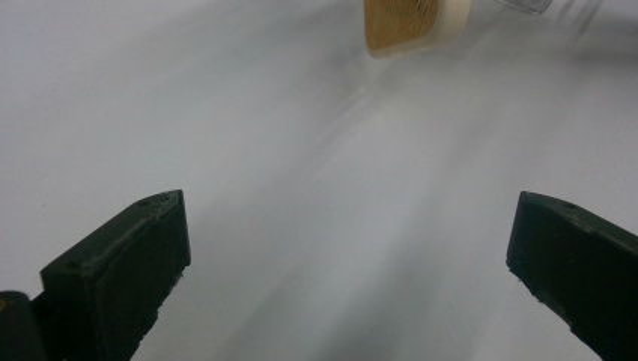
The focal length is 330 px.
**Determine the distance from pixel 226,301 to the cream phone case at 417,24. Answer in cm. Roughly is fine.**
14 cm

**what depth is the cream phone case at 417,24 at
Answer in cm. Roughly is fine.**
13 cm

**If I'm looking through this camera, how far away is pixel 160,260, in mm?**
74 mm

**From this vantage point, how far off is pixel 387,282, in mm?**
141 mm

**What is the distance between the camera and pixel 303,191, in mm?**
164 mm

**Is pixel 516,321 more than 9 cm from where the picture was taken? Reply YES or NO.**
YES

